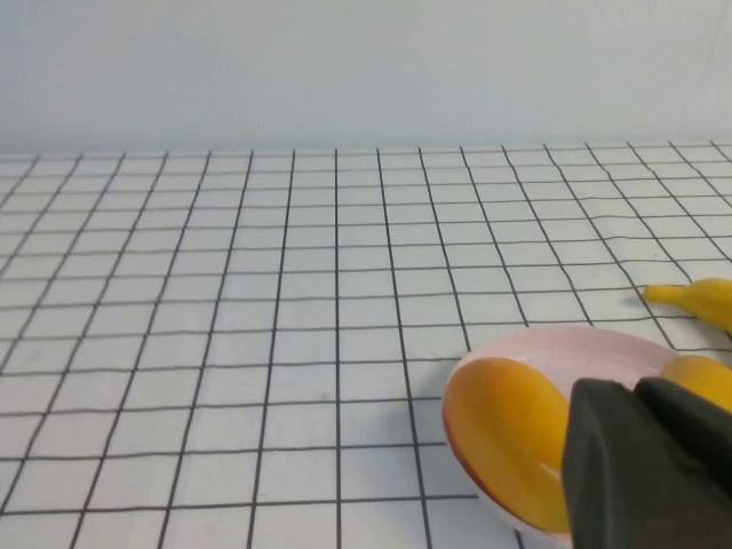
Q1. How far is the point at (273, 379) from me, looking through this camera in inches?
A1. 19.0

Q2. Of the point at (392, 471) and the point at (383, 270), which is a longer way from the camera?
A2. point at (383, 270)

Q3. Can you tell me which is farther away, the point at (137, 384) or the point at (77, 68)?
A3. point at (77, 68)

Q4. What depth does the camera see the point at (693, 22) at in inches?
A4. 29.0

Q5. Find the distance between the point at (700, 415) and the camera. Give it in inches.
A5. 3.8

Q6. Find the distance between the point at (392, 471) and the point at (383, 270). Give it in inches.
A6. 8.6

